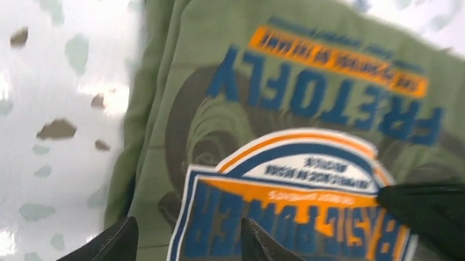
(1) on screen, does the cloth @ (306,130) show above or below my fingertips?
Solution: above
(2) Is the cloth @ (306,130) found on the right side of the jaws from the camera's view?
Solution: yes
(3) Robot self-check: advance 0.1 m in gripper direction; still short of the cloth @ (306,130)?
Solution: no
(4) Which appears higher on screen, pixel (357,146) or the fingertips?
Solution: pixel (357,146)
